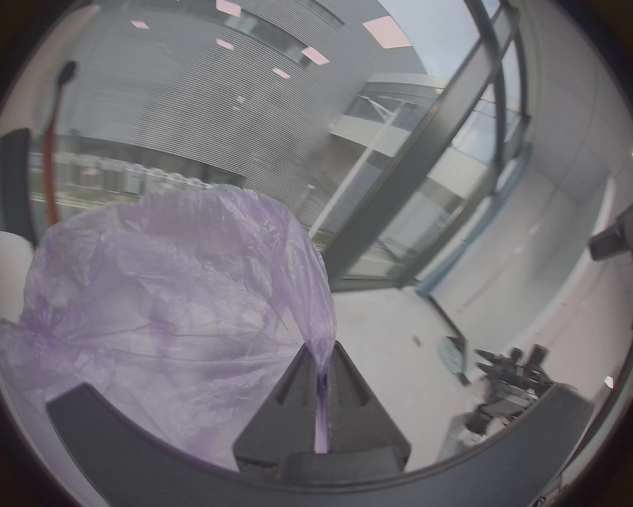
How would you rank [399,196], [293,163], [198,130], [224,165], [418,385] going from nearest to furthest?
[198,130] < [224,165] < [293,163] < [399,196] < [418,385]

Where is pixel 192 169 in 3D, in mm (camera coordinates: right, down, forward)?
(-367, -247, 406)

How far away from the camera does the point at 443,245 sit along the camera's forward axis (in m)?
1.68

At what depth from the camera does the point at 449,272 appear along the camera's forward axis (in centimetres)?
207.2

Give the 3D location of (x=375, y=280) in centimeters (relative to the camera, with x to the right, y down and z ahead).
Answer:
(62.1, 27.5, 173.8)

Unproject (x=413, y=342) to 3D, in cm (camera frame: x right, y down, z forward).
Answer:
(85.5, 78.3, 129.2)

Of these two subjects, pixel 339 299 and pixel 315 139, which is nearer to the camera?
pixel 315 139

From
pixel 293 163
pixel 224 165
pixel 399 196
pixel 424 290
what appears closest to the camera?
pixel 224 165

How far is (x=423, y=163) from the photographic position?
2.028 ft

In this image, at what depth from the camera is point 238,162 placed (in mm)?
468

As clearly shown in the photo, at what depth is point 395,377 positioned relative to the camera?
2.862ft

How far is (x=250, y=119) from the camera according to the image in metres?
0.40

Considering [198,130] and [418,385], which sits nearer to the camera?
[198,130]

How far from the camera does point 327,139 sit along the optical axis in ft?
1.78

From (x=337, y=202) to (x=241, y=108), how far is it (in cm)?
52.8

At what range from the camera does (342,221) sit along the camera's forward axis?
869 mm

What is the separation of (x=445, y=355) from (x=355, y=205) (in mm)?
1854

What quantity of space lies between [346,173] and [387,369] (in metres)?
1.13

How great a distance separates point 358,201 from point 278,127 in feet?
1.69

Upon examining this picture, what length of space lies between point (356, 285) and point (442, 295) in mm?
1647

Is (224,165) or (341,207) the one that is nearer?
(224,165)

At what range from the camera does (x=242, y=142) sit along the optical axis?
43.5 cm

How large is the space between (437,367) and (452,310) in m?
1.26
